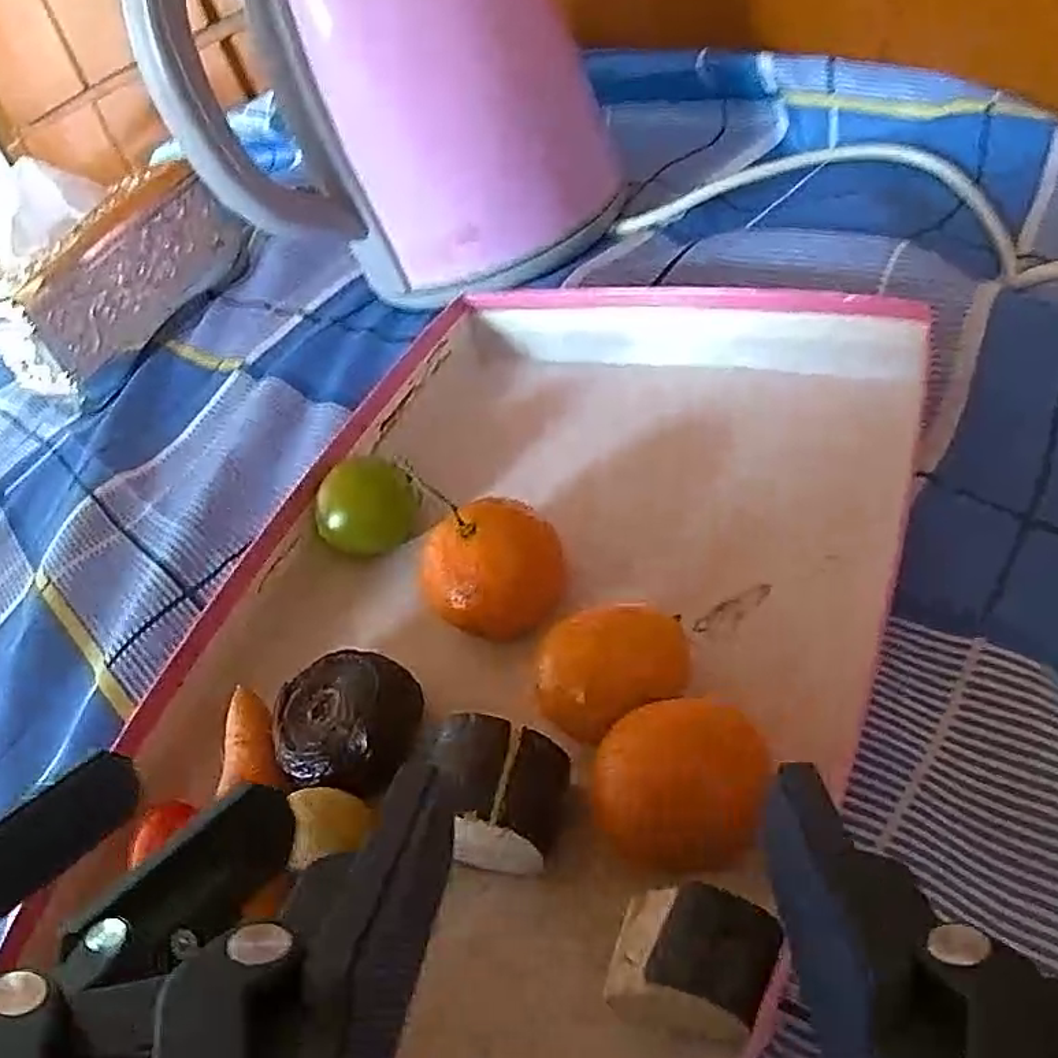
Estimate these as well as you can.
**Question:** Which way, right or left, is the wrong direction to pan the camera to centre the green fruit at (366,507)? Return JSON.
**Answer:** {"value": "right"}

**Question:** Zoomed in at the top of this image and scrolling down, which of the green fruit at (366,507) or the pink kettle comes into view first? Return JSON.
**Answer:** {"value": "the pink kettle"}

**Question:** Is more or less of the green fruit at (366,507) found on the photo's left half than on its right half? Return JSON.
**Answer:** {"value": "more"}

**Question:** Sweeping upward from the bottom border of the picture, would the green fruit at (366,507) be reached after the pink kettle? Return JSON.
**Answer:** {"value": "no"}

